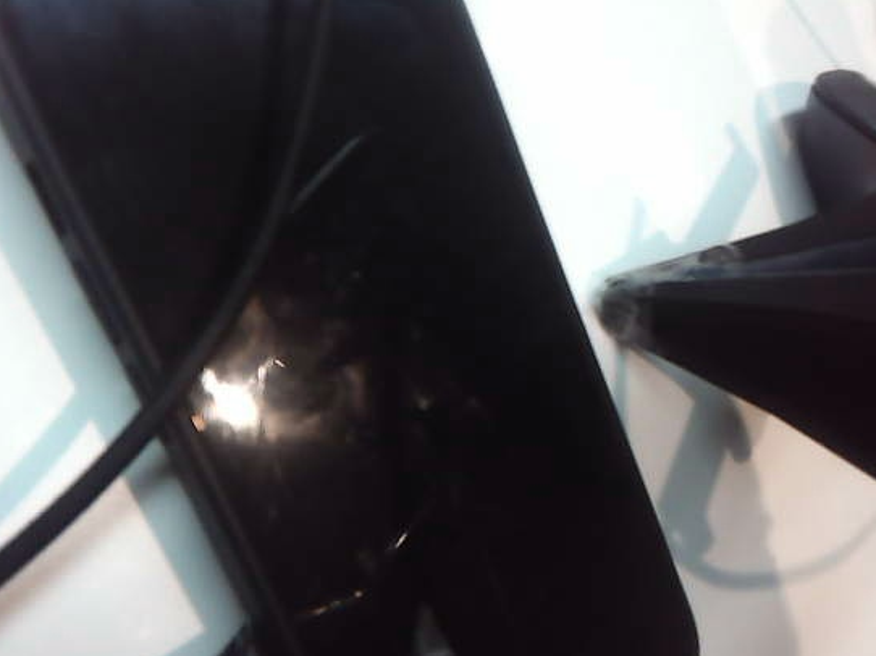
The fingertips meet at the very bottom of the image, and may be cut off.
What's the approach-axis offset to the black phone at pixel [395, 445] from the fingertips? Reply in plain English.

Along where the gripper points, the separation between its tips and the black phone at pixel [395, 445] is 0.023 meters.

